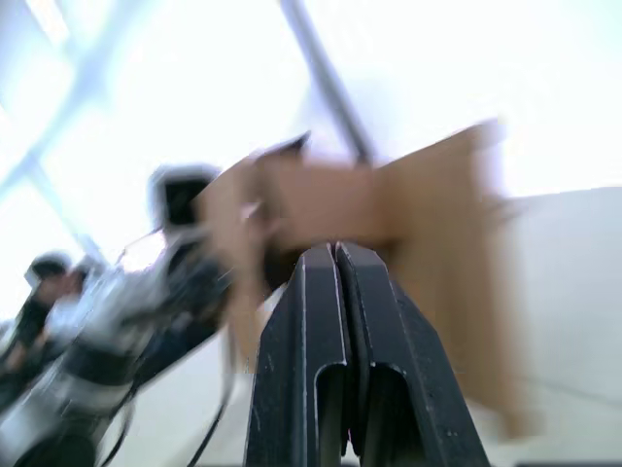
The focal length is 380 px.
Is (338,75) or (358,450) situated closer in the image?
(358,450)

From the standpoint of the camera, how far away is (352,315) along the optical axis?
0.07 metres

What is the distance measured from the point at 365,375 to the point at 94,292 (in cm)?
31.3

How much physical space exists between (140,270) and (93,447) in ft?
0.51

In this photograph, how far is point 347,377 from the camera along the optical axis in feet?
0.20

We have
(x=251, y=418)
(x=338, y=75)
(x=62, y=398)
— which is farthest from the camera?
(x=338, y=75)

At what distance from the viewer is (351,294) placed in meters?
0.07

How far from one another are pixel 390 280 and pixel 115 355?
0.29 meters

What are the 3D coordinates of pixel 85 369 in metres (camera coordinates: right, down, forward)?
(-0.178, 0.109, 0.295)

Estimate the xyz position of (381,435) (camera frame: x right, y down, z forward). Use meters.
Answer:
(0.012, 0.034, 0.062)

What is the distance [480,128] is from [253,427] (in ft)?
0.40

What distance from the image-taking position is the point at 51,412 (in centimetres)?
28.8

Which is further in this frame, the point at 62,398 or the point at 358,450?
the point at 62,398

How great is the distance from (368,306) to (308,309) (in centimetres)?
1.0

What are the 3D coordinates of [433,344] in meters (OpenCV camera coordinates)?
(0.021, 0.020, 0.065)

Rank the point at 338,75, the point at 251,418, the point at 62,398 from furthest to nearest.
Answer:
the point at 338,75, the point at 62,398, the point at 251,418

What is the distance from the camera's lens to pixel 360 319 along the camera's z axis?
0.07m

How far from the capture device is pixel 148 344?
0.30 m

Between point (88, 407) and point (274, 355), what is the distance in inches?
12.35

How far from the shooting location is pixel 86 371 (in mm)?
295

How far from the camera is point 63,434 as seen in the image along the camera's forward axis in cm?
28.6

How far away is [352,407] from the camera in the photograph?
0.06m

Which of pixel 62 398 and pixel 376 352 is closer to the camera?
pixel 376 352
